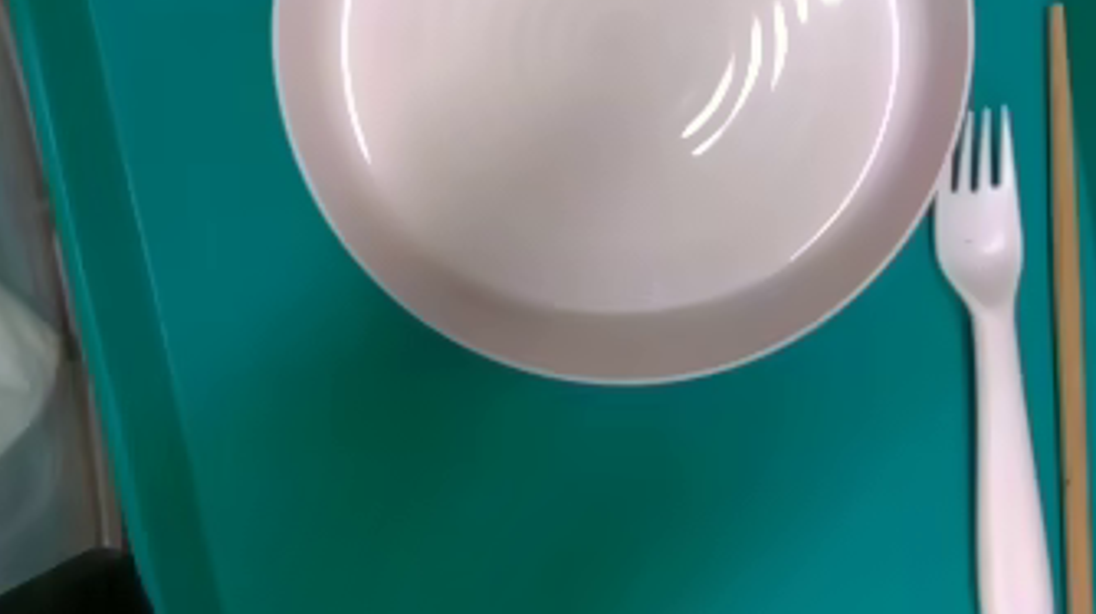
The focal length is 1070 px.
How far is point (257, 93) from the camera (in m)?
0.308
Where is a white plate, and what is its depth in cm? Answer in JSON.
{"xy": [618, 14], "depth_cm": 30.2}
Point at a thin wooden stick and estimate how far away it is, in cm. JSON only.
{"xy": [1068, 395], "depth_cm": 31.3}
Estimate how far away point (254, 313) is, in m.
0.312
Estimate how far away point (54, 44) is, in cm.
29.6
